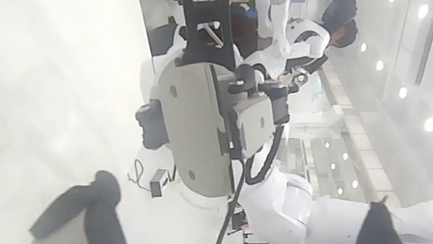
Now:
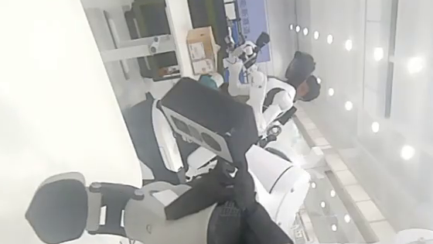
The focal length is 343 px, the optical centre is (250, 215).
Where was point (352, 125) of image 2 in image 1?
[379, 87]
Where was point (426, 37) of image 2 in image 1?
out of view
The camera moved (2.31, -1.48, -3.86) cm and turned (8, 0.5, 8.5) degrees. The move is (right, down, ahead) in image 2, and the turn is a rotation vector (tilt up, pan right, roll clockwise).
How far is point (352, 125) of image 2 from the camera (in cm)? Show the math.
Same point in image 1: (379, 87)
Lens distortion: small
With the camera's turn undone = (379, 87) rotated by (-8, -0.5, -8.5) degrees = (354, 123)
Disparity in x = 354 − 352 = 2 px, too small to triangulate
Depth by eye ≈ 659.8 cm
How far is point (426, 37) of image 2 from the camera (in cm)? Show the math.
Same point in image 1: out of view, so can't triangulate
Depth by eye ≈ 478.5 cm
